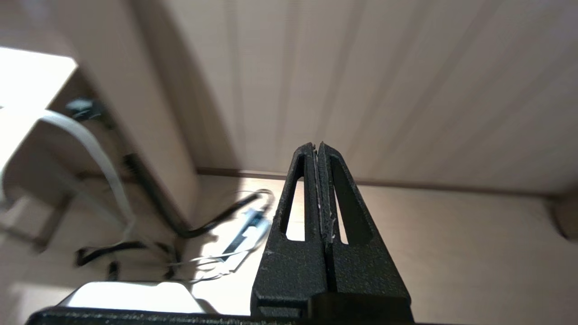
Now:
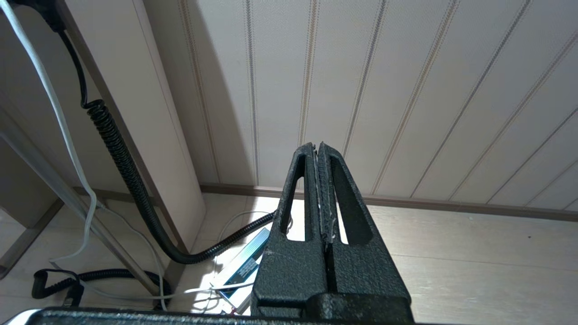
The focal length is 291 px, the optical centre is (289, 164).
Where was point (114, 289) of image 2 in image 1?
[135, 256]
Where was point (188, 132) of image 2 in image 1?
[184, 134]
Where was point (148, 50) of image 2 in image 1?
[156, 95]
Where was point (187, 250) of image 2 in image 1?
[188, 226]
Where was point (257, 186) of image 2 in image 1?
[243, 170]
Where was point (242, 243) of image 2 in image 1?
[233, 217]
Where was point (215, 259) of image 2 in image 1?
[211, 231]
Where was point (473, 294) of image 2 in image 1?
[403, 254]
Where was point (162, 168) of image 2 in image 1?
[170, 176]
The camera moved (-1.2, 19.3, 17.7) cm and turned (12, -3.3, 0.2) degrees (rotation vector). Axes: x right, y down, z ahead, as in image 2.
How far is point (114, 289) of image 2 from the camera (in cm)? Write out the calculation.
Same point in image 1: (135, 256)
Lens distortion: small
Corrected for the turn = (135, 256) rotated by (-12, 3.3, -0.2) degrees = (143, 325)
Disparity in y = 325 − 289 = 36 px
Pixels from centre = 325 − 164 = 161 px
Depth = (focal length × move down − pixels from centre × move ahead) ÷ disparity = (291 × 19.3 − 161 × 17.7) ÷ 36 = (5616.3 − 2849.7) ÷ 36 = 2766.6 ÷ 36 = 76.8 cm
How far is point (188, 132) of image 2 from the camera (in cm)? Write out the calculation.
Same point in image 1: (184, 134)
Lens distortion: small
Corrected for the turn = (184, 134) rotated by (-12, 3.3, -0.2) degrees = (203, 196)
Disparity in y = 196 − 132 = 64 px
Pixels from centre = 196 − 164 = 32 px
Depth = (focal length × move down − pixels from centre × move ahead) ÷ disparity = (291 × 19.3 − 32 × 17.7) ÷ 64 = (5616.3 − 566.4) ÷ 64 = 5049.9 ÷ 64 = 78.9 cm
